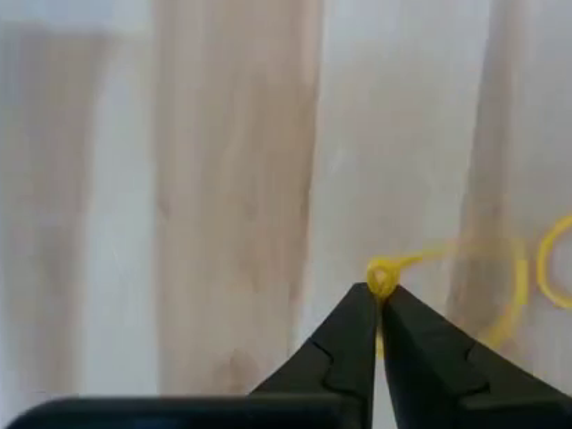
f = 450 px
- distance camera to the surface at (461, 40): 115 mm
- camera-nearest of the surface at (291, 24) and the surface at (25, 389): the surface at (291, 24)
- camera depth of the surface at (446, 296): 133 mm
